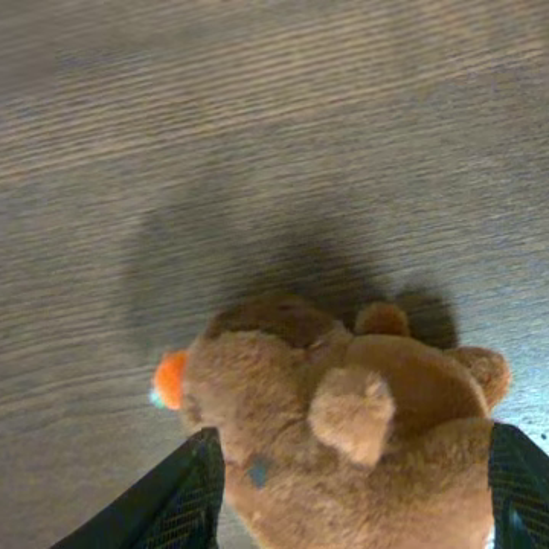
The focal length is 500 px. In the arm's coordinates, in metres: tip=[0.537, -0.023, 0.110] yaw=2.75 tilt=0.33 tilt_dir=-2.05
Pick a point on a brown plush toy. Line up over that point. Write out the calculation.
Brown plush toy: at (319, 388)
Spot straight below the gripper: (339, 394)
Error right in the picture ~ -0.006 m
Error up in the picture ~ 0.000 m
Picture right, in the arm's axes = (cos(yaw), sin(yaw)) = (cos(2.75), sin(2.75)) = (-0.924, 0.382)
Picture up, in the arm's axes = (-sin(yaw), cos(yaw)) = (-0.382, -0.924)
Move = error right * picture right + error up * picture up = -0.006 * (-0.924, 0.382) + 0.000 * (-0.382, -0.924) = (0.006, -0.002) m
Goal = tip + move = (0.537, -0.023) + (0.006, -0.002) = (0.543, -0.025) m
Distance to move = sqrt(0.006**2 + (-0.002)**2) = 0.006 m
Lined up to begin with (within 0.02 m)? 0.006 < 0.02, so yes
